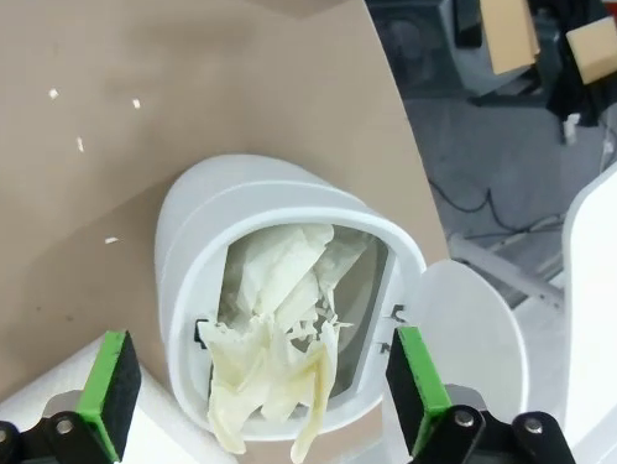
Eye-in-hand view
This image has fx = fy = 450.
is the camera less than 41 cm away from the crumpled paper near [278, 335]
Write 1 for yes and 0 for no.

1

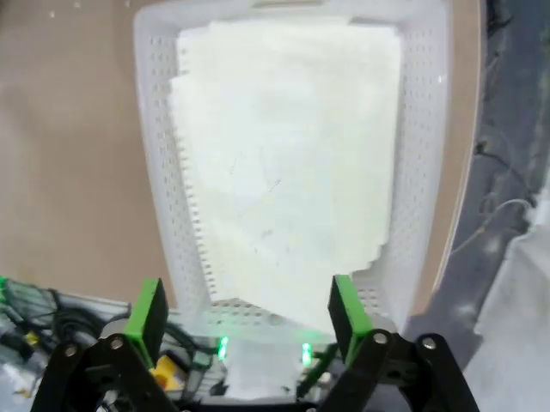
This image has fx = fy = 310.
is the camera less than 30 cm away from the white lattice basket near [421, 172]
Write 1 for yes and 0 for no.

1

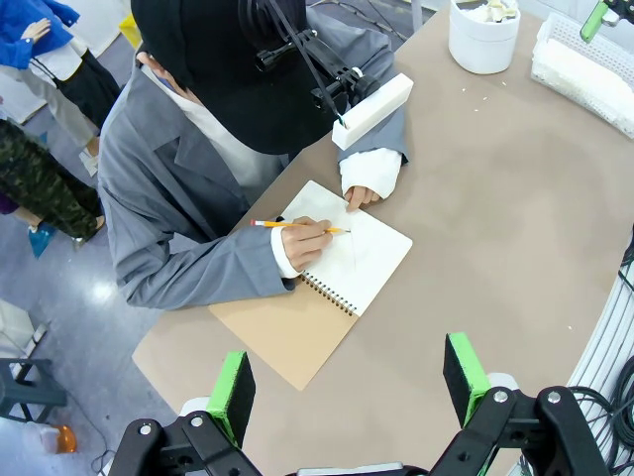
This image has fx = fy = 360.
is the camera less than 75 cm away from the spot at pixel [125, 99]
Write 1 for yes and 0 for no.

1

